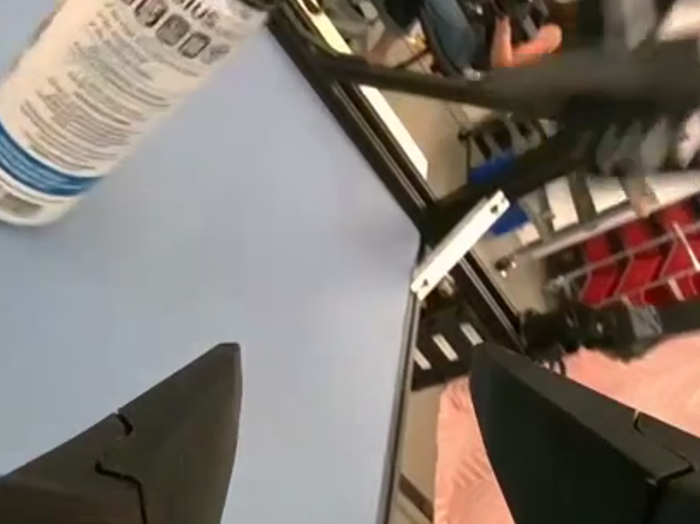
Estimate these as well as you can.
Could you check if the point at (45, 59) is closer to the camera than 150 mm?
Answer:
No
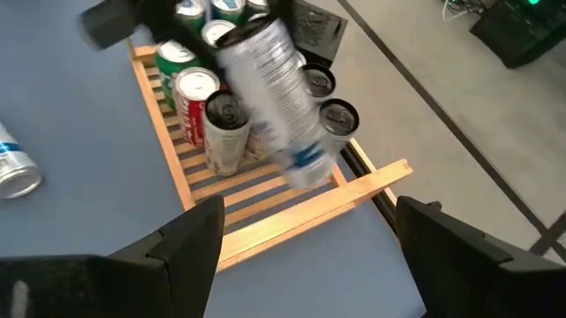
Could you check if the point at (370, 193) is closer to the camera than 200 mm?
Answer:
No
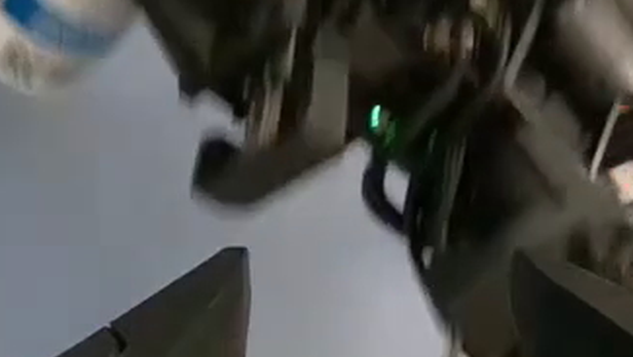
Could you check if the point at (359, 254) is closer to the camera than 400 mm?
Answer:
No
